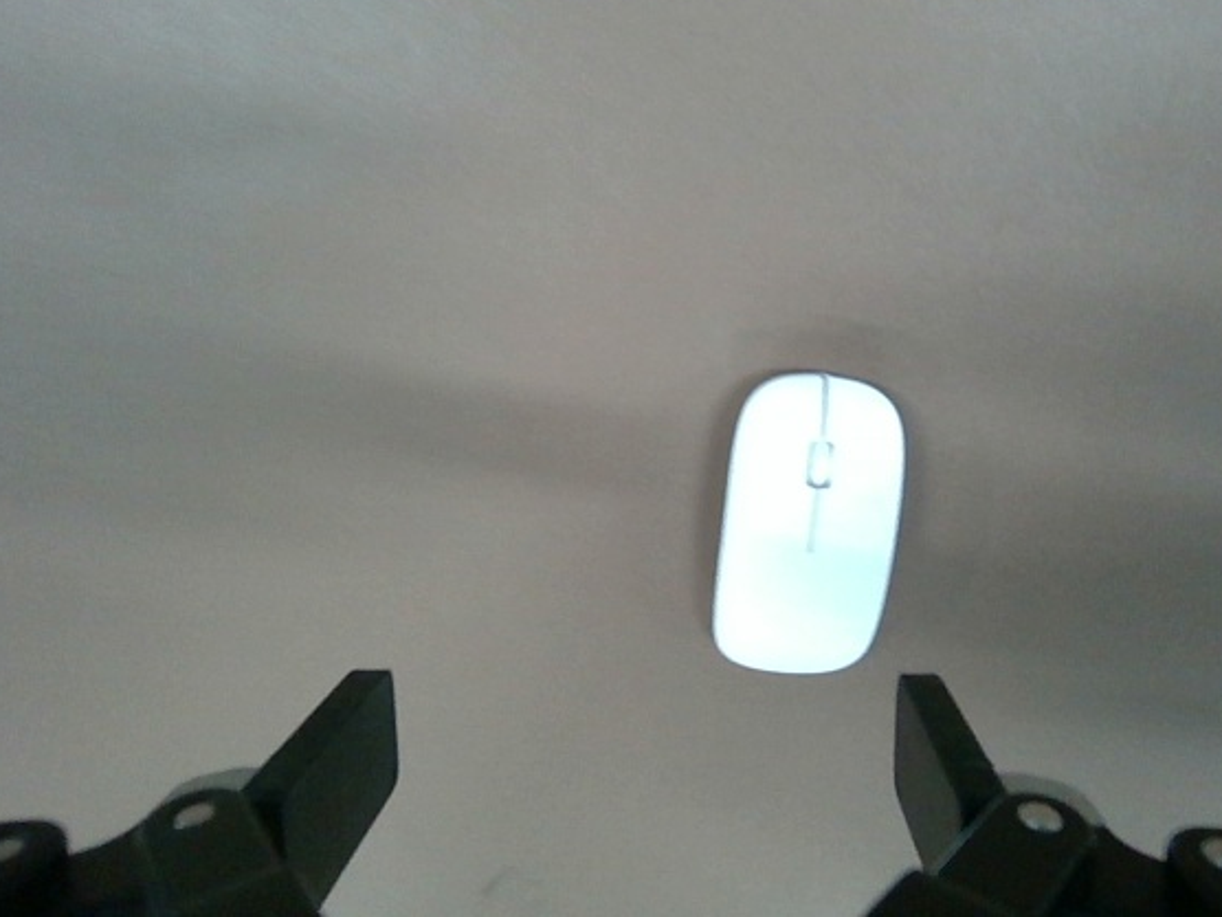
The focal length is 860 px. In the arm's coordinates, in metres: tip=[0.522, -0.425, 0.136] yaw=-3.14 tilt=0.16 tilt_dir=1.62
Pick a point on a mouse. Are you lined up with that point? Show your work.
Mouse: pixel (812, 515)
Spot straight below the gripper: (666, 477)
Error right in the picture ~ 0.048 m
Error up in the picture ~ -0.005 m
Picture right, in the arm's axes = (cos(yaw), sin(yaw)) = (cos(-3.14), sin(-3.14)) = (-1.000, -0.002)
Picture up, in the arm's axes = (-sin(yaw), cos(yaw)) = (0.002, -1.000)
Move = error right * picture right + error up * picture up = 0.048 * (-1.000, -0.002) + (-0.005) * (0.002, -1.000) = (-0.048, 0.005) m
New position = tip + move = (0.522, -0.425) + (-0.048, 0.005) = (0.474, -0.420) m
Length of the move = sqrt((-0.048)**2 + 0.005**2) = 0.048 m
Lined up (within 0.02 m)? 0.048 >= 0.02, so no
